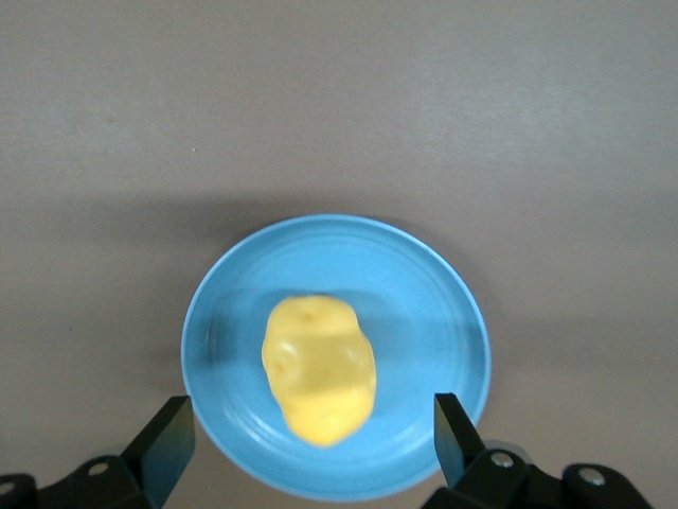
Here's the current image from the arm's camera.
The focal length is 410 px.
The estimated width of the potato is sixty-one millimetres.
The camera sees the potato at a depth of two hundred twenty-four millimetres.
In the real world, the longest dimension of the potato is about eighty-seven millimetres.
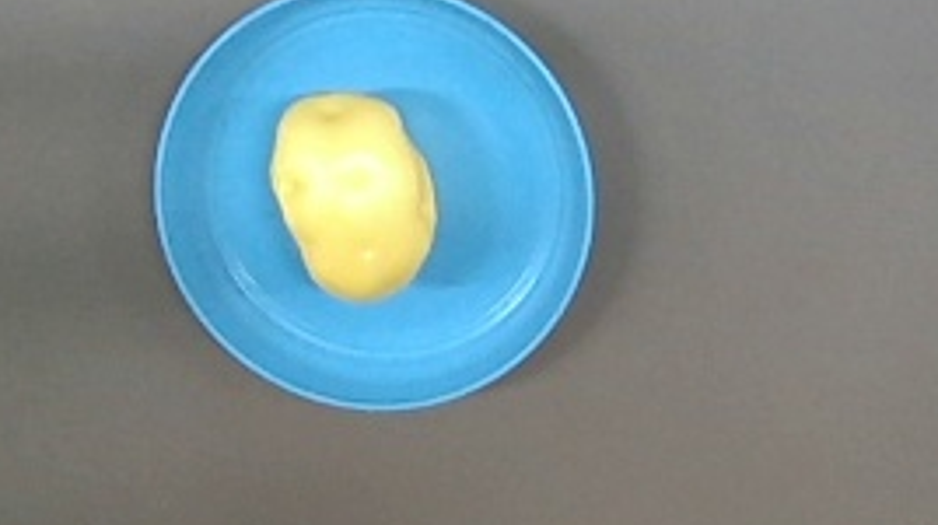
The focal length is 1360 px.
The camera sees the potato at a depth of five hundred sixty-five millimetres.
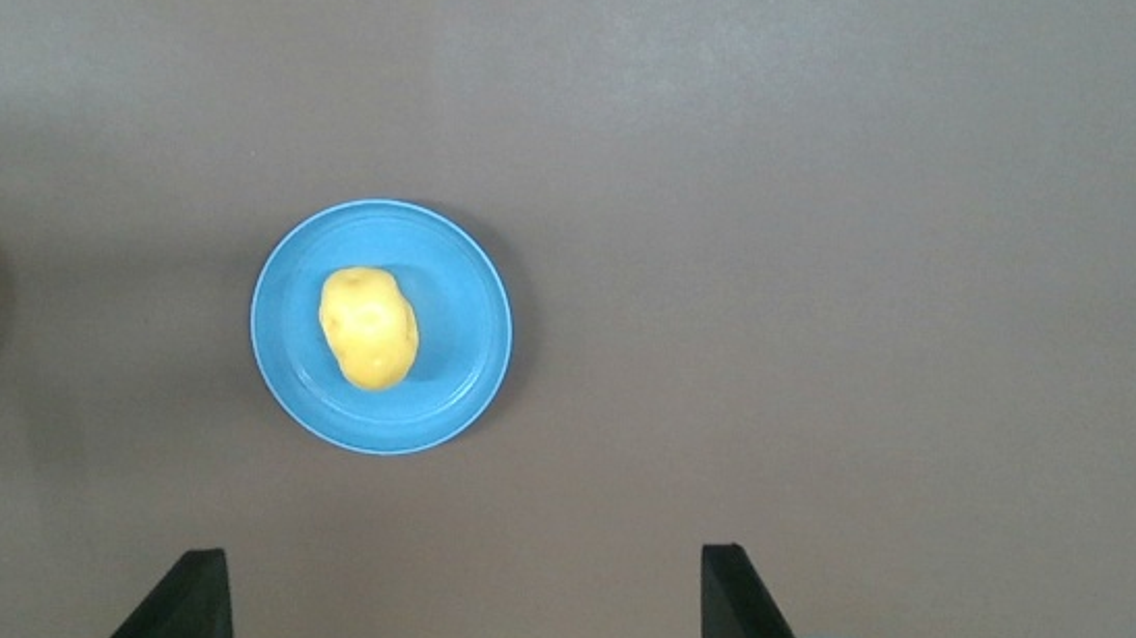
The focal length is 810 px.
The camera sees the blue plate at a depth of six hundred eighteen millimetres.
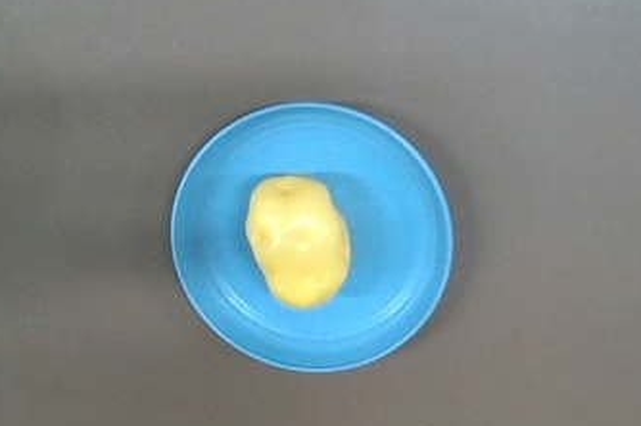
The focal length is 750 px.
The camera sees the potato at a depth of four hundred eighty millimetres.
